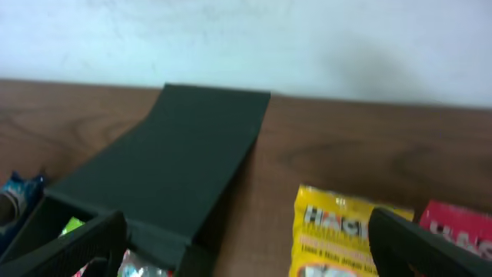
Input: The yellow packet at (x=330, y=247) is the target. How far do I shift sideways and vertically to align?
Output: Right 0.083 m / down 0.123 m.
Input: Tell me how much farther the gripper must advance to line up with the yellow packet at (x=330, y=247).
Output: 0.101 m.
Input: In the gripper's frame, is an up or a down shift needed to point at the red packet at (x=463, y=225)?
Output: Down.
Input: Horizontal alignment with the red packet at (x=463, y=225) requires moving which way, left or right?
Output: Right.
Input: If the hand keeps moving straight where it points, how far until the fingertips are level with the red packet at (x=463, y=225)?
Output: 0.102 m.
